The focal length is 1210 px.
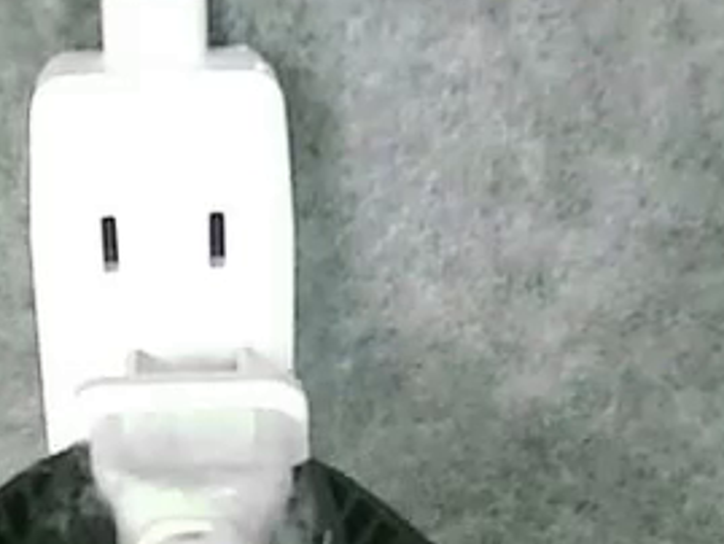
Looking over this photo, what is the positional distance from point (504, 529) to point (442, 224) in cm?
4.7

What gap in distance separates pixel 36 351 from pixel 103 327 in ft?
0.08

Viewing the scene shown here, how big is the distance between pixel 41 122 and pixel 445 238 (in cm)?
5.4

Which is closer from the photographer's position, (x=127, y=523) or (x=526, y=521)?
(x=127, y=523)

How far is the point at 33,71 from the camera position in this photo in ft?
0.46

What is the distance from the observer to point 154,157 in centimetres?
12.9

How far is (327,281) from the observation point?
156 millimetres

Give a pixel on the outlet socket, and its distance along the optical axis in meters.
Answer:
[160,211], 0.131 meters

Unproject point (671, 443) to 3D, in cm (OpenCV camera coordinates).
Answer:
(4.2, 2.4, 17.0)

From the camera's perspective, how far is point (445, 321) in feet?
0.53

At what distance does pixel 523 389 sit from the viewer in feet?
0.54

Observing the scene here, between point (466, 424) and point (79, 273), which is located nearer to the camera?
point (79, 273)

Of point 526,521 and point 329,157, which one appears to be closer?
point 329,157

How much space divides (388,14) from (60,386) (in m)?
0.06

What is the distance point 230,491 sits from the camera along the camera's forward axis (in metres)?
0.12

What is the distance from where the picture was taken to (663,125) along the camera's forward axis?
0.15 m

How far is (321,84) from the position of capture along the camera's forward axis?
0.15 metres

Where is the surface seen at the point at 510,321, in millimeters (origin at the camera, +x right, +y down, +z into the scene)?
(19, 7, 161)
